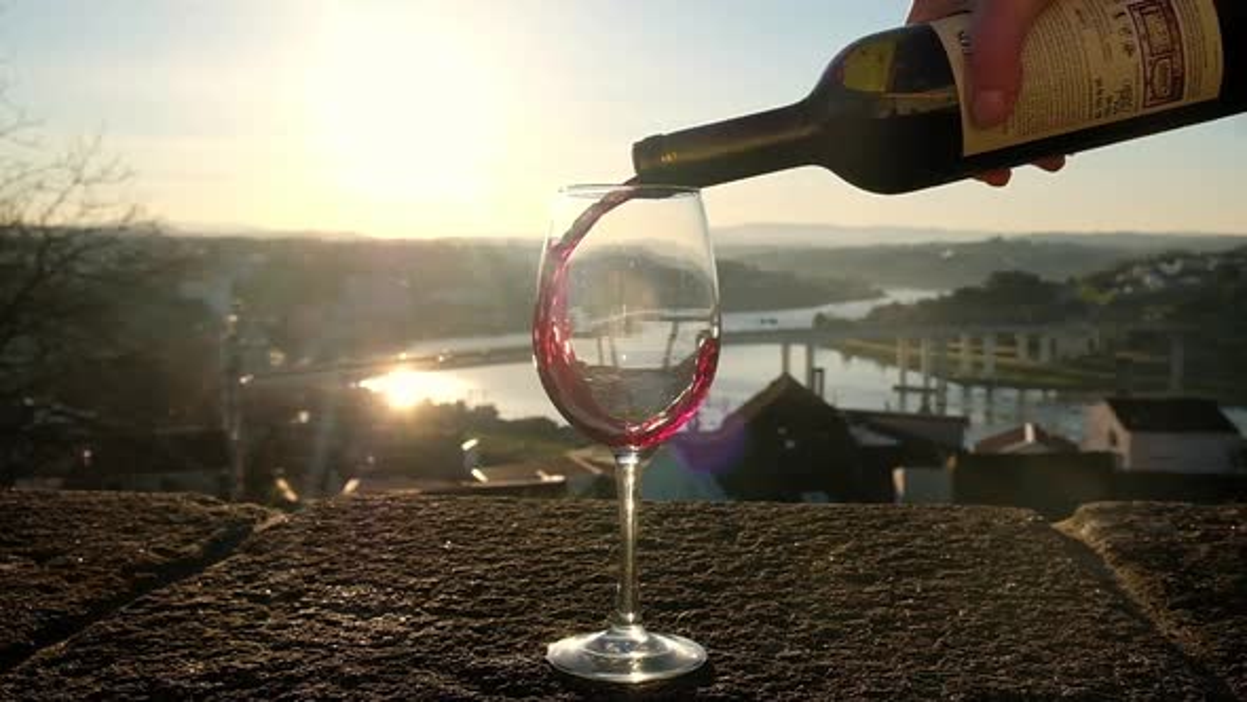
### In this image, which is closer: the wine glass or the bottle neck?
wine glass

### I'm trying to figure out if the glass stem or the surface at column 846, row 119 is closer to the camera. Which?
glass stem

### How much distance separates the camera from the surface at column 628, row 466 in m? Leave out the unit.
0.763

### Camera-to-surface at column 554, row 339 range in m? Leave out the unit.
0.790

